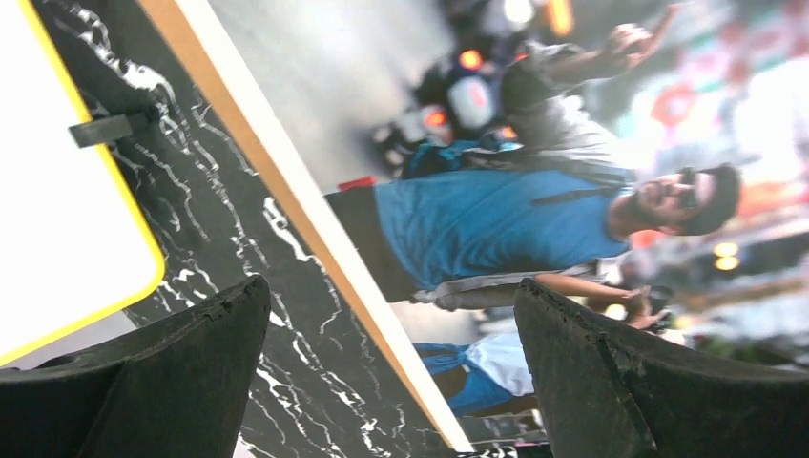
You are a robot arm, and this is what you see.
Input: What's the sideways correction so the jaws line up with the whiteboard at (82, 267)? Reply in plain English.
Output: The side-to-side move that centers the gripper on the whiteboard at (82, 267) is 20.3 centimetres to the left.
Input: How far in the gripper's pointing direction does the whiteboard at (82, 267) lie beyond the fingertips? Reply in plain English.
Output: Counting only the direction the gripper points, the whiteboard at (82, 267) is ahead of the jaw tips by 7.0 centimetres.
